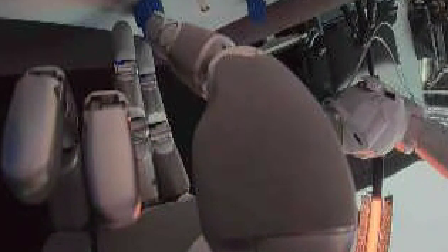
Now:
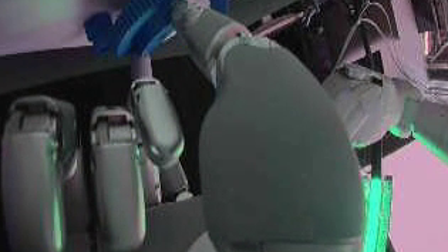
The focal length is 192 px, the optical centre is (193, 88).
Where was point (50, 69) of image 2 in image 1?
[77, 56]
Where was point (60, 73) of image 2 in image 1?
[85, 63]
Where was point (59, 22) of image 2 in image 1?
out of view
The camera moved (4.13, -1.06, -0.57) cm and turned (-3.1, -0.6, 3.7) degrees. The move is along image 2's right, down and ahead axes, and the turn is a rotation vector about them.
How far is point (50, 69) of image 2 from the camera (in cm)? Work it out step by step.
Match in image 1: (77, 56)
Lens distortion: too large to triangulate
Depth by eye ~ 17.9 cm
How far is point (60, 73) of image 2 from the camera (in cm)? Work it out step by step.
Match in image 1: (85, 63)
Lens distortion: too large to triangulate
Depth by eye ~ 19.8 cm
